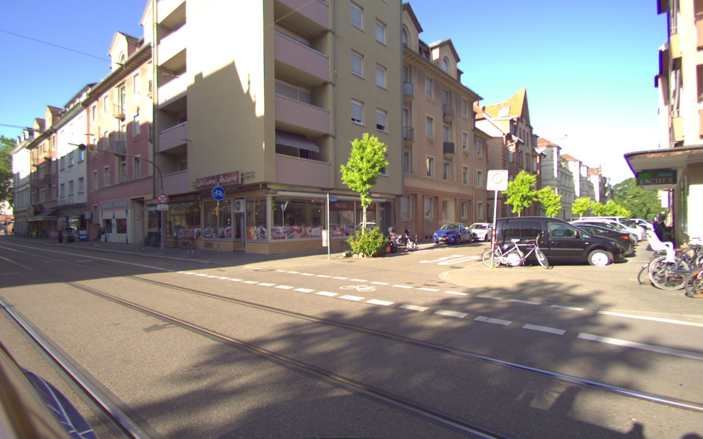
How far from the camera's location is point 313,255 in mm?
17171

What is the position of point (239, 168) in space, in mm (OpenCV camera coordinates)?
(-5123, -2331, 17542)

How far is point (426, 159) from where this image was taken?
2906 cm

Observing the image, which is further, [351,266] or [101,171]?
[101,171]

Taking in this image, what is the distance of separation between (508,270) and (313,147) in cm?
1105

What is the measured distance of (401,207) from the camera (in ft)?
87.5

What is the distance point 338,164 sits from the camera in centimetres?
2006

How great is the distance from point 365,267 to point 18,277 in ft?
35.9

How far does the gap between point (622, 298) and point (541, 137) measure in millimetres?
64167

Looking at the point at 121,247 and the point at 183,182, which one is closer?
the point at 183,182

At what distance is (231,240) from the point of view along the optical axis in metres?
19.4

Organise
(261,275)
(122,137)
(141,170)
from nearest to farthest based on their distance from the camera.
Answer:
(261,275) < (141,170) < (122,137)

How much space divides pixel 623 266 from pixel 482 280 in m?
5.01

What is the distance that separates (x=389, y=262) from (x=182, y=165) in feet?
55.6

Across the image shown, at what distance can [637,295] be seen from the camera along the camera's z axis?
7197 mm

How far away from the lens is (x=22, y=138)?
62.1m

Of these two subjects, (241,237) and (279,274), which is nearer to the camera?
(279,274)

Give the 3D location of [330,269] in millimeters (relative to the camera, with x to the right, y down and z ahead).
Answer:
(-536, 1692, 12528)

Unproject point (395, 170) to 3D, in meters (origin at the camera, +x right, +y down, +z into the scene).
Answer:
(3.31, -3.08, 24.32)

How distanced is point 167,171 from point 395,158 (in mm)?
15269

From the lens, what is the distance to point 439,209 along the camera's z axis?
30616mm

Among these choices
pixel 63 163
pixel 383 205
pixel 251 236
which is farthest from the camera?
pixel 63 163

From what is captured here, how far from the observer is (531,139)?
52.6 meters
